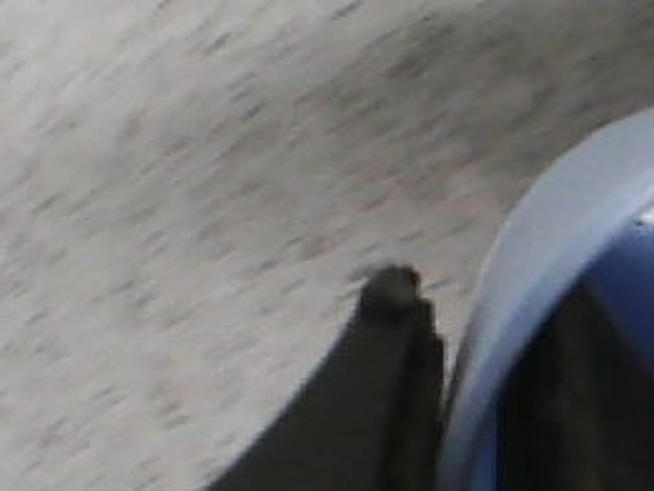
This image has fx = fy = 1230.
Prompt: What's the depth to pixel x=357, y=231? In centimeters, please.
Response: 22.9 cm

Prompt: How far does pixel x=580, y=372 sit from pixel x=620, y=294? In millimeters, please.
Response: 110 mm

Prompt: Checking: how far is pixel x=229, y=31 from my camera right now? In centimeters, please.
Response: 23.2 cm

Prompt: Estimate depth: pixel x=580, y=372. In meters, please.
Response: 0.099 m

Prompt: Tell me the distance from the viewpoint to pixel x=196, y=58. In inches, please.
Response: 9.2 in

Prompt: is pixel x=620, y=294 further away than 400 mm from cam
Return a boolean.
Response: false

